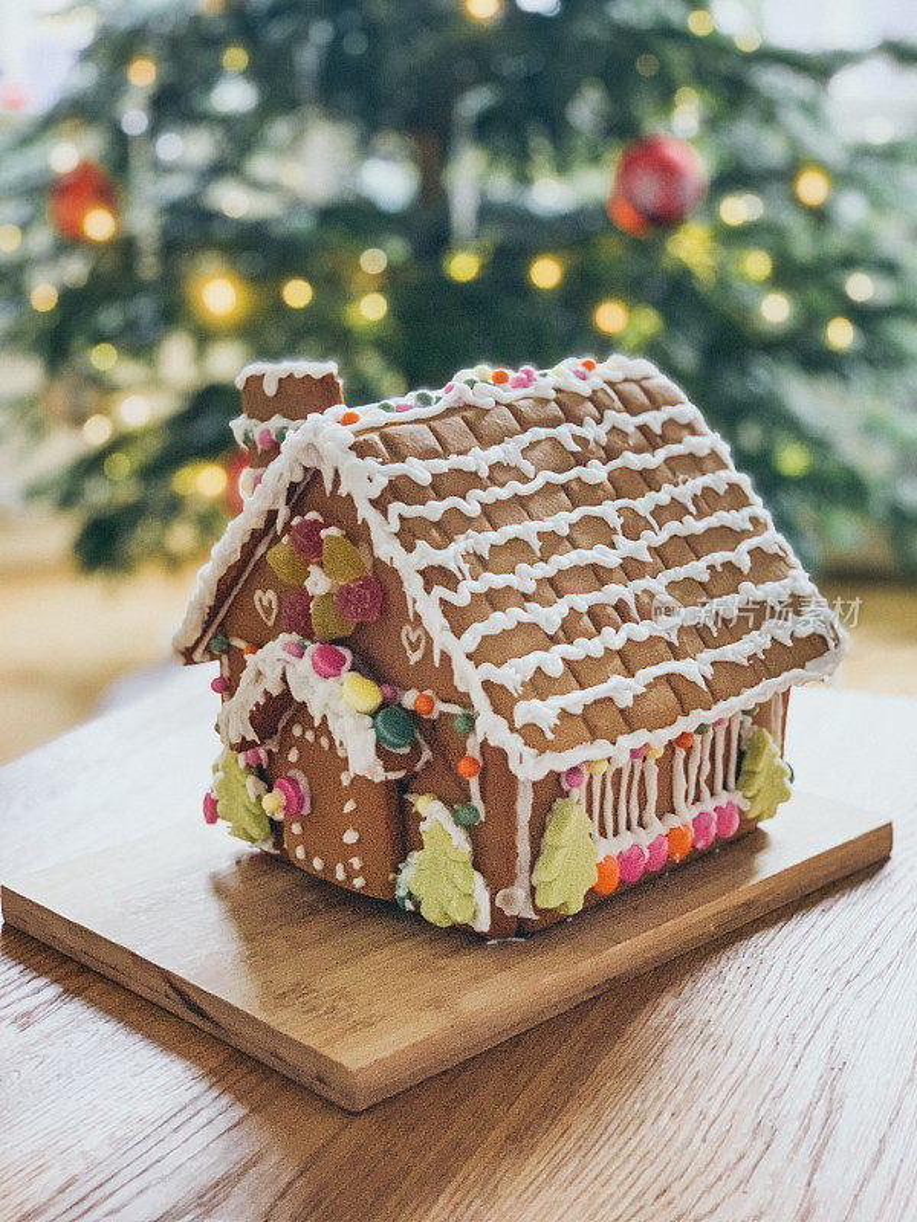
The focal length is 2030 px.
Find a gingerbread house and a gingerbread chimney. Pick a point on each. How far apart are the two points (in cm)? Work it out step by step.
Gingerbread house: pixel (497, 640), depth ≈ 62.7 cm
Gingerbread chimney: pixel (281, 402), depth ≈ 67.2 cm
Difference in the image plane ≈ 10.5 cm
Depth difference = 67.2 − 62.7 = 4.5 cm
Straight-line distance = √(difference in the image plane² + depth difference²) = √(10.5² + 4.5²) = 11.4 cm
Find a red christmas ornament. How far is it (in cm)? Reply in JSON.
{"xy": [656, 185], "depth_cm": 120.2}
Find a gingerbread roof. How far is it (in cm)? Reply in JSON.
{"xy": [566, 553], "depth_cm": 66.3}
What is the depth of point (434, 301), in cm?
123.9
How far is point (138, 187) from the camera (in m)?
1.410
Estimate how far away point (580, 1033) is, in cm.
62.0
